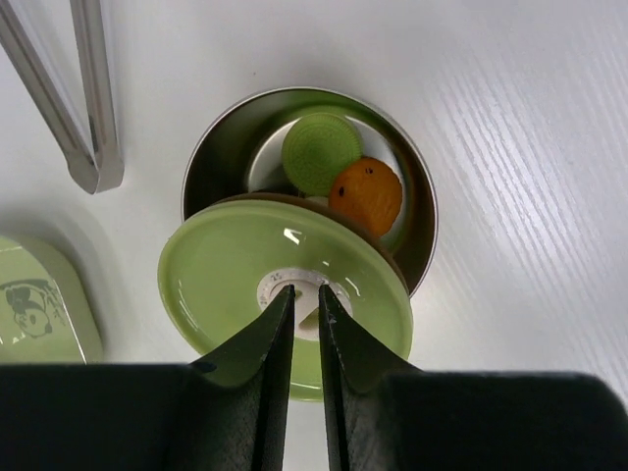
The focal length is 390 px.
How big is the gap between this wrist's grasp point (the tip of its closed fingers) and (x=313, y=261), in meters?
0.012

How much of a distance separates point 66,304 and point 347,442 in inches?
10.12

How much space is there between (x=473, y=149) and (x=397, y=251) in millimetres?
68

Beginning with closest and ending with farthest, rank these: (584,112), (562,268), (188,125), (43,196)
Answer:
(584,112), (562,268), (188,125), (43,196)

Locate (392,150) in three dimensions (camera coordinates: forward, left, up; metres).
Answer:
(0.212, -0.044, 0.049)

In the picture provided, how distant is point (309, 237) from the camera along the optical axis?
5.84 inches

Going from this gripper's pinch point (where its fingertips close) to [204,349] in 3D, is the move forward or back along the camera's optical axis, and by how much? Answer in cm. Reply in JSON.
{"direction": "forward", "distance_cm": 4.0}

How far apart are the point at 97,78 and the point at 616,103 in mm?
284

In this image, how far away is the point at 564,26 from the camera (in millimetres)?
181

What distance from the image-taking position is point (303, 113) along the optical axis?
0.211 metres

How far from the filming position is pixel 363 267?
0.486 feet

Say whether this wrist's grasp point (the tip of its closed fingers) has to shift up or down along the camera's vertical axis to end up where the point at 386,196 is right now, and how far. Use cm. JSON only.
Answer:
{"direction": "up", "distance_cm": 4.2}

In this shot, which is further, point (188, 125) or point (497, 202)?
point (188, 125)

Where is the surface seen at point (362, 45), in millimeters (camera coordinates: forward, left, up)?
(201, -26, 102)

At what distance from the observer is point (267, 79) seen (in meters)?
0.217

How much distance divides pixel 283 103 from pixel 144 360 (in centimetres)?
22.1

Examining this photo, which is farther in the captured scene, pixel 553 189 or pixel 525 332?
pixel 525 332

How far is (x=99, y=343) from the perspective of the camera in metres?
0.287

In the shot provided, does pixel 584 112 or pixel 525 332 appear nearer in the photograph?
pixel 584 112

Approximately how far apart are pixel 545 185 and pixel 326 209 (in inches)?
4.99

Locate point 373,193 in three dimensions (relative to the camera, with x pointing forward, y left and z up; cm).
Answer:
(20.1, -3.1, 2.4)

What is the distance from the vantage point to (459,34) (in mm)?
191

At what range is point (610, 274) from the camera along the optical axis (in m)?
0.206

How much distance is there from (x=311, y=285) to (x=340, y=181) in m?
0.069

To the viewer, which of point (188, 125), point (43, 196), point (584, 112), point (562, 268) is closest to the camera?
point (584, 112)

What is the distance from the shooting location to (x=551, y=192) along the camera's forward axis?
20.1 cm

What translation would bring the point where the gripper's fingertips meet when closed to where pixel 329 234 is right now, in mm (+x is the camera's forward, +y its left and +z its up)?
(-4, -9, 22)
